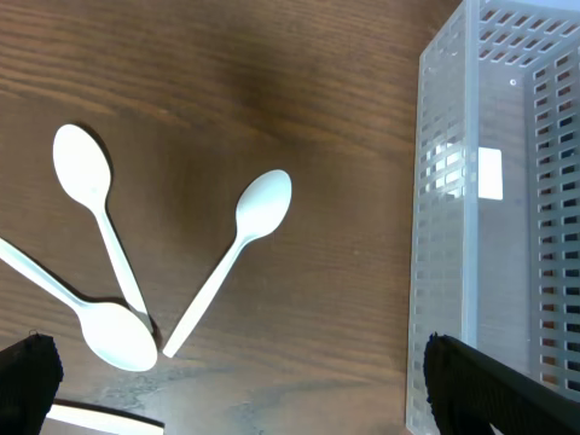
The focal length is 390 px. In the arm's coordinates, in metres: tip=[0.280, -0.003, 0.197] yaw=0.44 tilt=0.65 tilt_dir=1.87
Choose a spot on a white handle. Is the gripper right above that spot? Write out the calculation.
White handle: at (203, 297)
Going straight down, the gripper lands at: (206, 312)
Gap right in the picture ≈ -0.003 m
Gap up in the picture ≈ 0.010 m
Picture right, in the arm's axes = (cos(yaw), sin(yaw)) = (cos(0.44), sin(0.44)) = (0.905, 0.426)
Picture up, in the arm's axes = (-sin(yaw), cos(yaw)) = (-0.426, 0.905)
Move = gap right × picture right + gap up × picture up = -0.003 × (0.905, 0.426) + 0.010 × (-0.426, 0.905) = (-0.007, 0.008) m
New position = tip + move = (0.280, -0.003) + (-0.007, 0.008) = (0.273, 0.005) m
Length of the move = √((-0.007)² + 0.008²) = 0.011 m
Lined up (within 0.02 m)? 0.011 < 0.02, so yes
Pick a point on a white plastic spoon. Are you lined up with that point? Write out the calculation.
White plastic spoon: at (265, 199)
Going straight down, the gripper lands at: (206, 312)
Gap right in the picture ≈ 0.044 m
Gap up in the picture ≈ 0.087 m
Picture right, in the arm's axes = (cos(yaw), sin(yaw)) = (cos(0.44), sin(0.44)) = (0.905, 0.426)
Picture up, in the arm's axes = (-sin(yaw), cos(yaw)) = (-0.426, 0.905)
Move = gap right × picture right + gap up × picture up = 0.044 × (0.905, 0.426) + 0.087 × (-0.426, 0.905) = (0.003, 0.097) m
New position = tip + move = (0.280, -0.003) + (0.003, 0.097) = (0.283, 0.094) m
Length of the move = √(0.003² + 0.097²) = 0.097 m
Lined up (within 0.02 m)? 0.097 ≥ 0.02, so no
